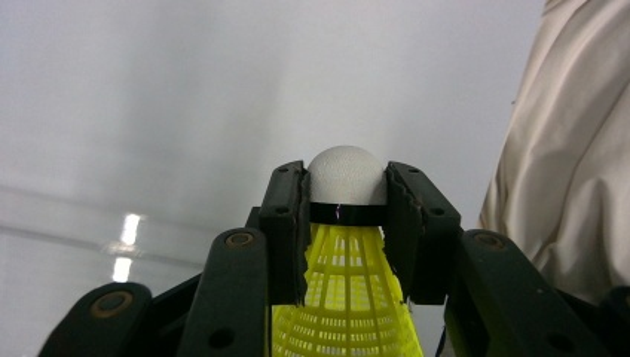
The camera is separated from the spot at pixel (x=208, y=139) by 9.5 inches.
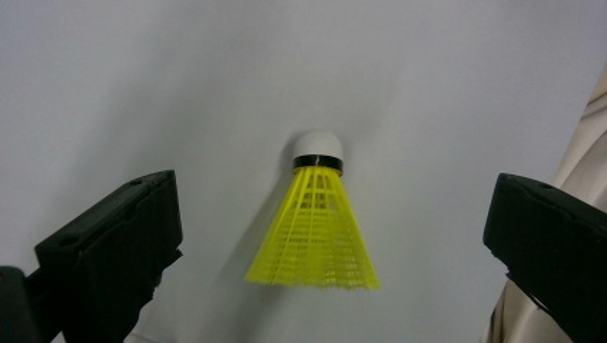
The camera is separated from the shuttlecock at pixel (x=315, y=229) by 5.8 inches.
